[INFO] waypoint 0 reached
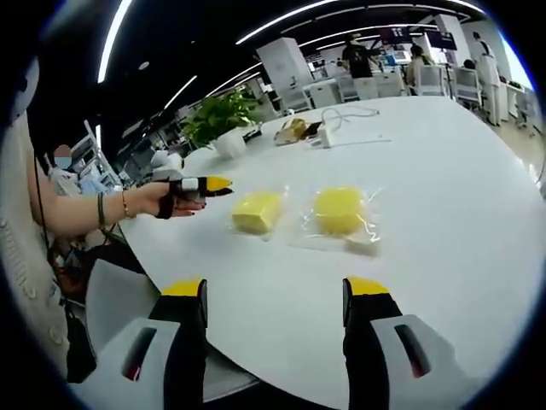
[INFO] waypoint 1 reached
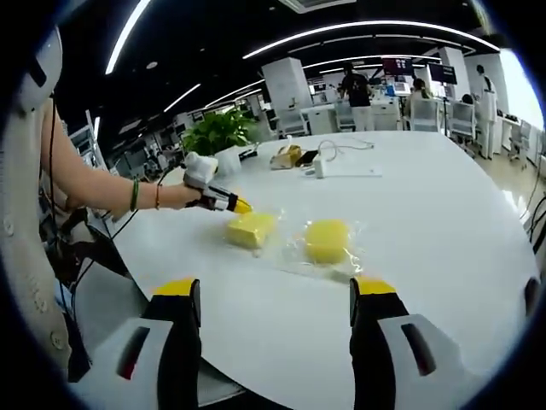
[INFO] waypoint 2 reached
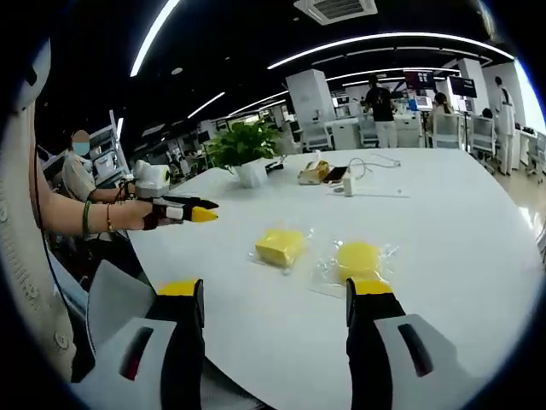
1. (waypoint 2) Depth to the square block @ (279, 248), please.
I'd estimate 0.36 m.
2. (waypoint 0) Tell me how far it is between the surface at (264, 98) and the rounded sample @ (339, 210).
5.47 m
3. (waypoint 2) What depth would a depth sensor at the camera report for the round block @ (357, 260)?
The camera is 0.27 m from the round block @ (357, 260).
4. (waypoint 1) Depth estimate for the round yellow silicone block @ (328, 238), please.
It's 0.29 m away.
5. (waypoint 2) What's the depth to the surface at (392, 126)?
Around 2.12 m.
